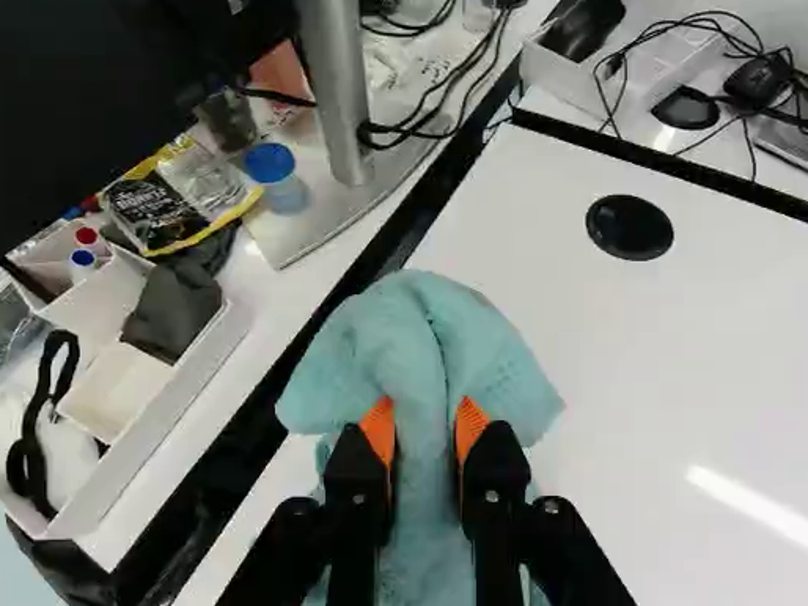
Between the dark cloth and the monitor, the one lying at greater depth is the dark cloth.
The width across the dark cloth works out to 7 centimeters.
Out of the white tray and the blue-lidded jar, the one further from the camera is the blue-lidded jar.
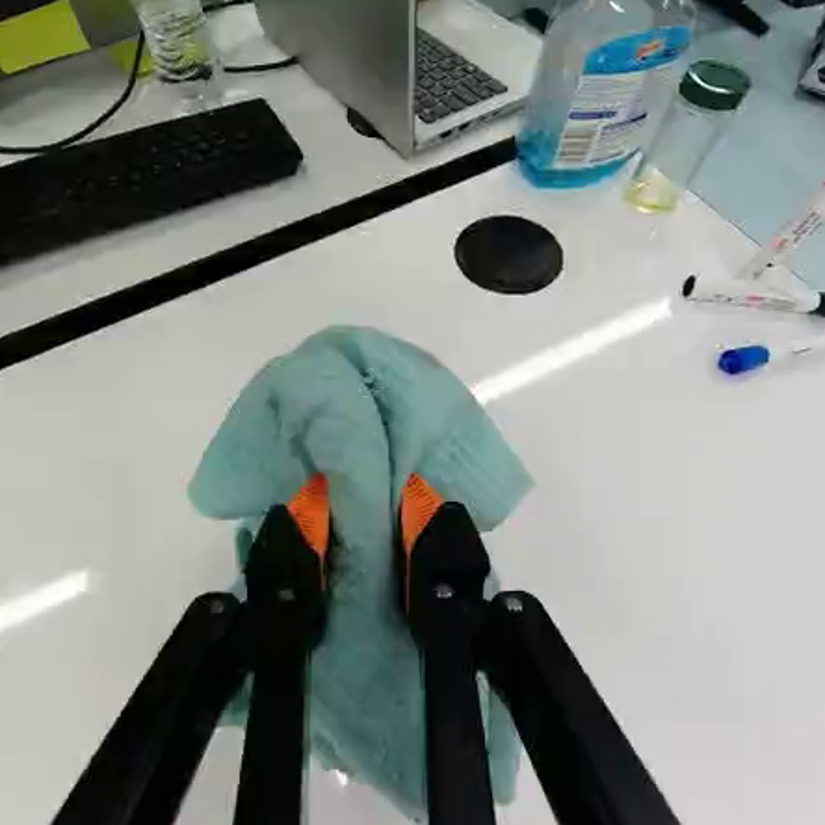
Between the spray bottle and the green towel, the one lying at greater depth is the spray bottle.
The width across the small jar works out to 4 centimeters.
